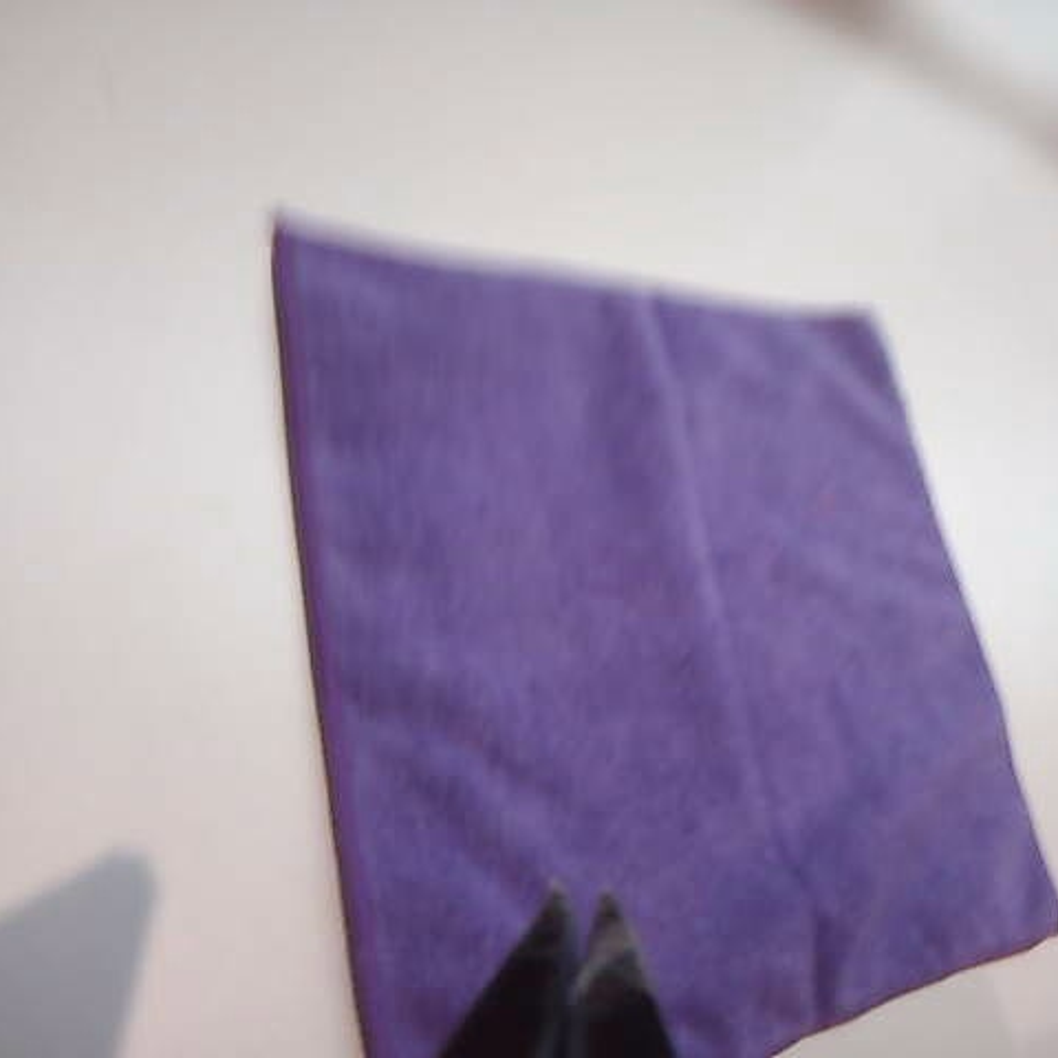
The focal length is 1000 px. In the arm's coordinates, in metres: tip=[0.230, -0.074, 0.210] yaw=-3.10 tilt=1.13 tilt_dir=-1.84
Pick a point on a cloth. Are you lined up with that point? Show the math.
Cloth: at (640, 640)
Where the gripper would land if lowered vertically: (186, 1035)
Error right in the image ~ 0.113 m
Error up in the image ~ 0.127 m
Image right, in the arm's axes = (cos(yaw), sin(yaw)) = (cos(-3.10), sin(-3.10)) = (-0.999, -0.042)
Image up, in the arm's axes = (-sin(yaw), cos(yaw)) = (0.042, -0.999)
Move = error right * image right + error up * image up = 0.113 * (-0.999, -0.042) + 0.127 * (0.042, -0.999) = (-0.108, -0.132) m
Goal = tip + move = (0.230, -0.074) + (-0.108, -0.132) = (0.122, -0.206) m
Distance to move = sqrt((-0.108)**2 + (-0.132)**2) = 0.171 m
Lined up (within 0.02 m)? 0.171 >= 0.02, so no
